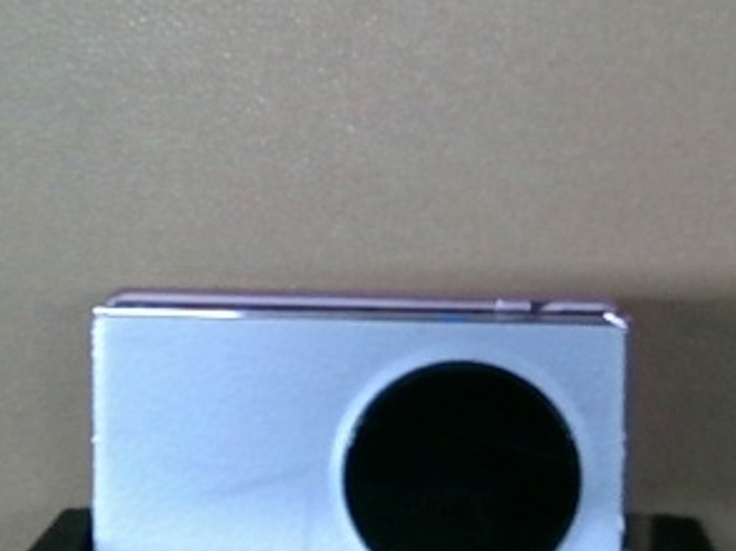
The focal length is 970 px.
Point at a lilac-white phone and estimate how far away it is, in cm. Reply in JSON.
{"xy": [359, 527], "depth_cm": 12.8}
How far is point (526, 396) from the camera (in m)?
0.127
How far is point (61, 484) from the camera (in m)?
0.149
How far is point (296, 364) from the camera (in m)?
0.130
